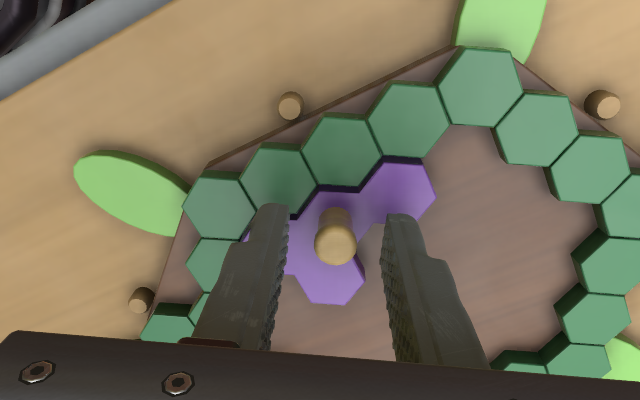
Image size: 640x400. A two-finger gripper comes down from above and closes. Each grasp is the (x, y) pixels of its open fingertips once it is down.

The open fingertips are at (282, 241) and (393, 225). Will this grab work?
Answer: Yes

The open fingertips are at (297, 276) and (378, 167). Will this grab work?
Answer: Yes

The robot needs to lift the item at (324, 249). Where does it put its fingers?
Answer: [[287, 225], [384, 225]]

